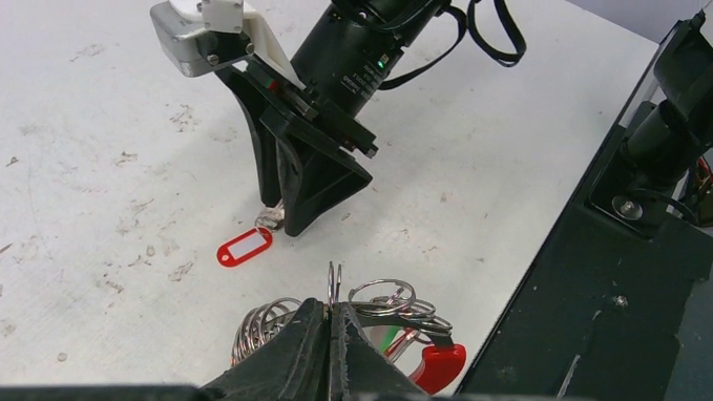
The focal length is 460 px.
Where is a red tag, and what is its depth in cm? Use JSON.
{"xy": [253, 241], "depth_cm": 38.3}
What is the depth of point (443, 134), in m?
0.47
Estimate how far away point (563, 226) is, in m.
0.43
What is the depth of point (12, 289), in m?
0.34
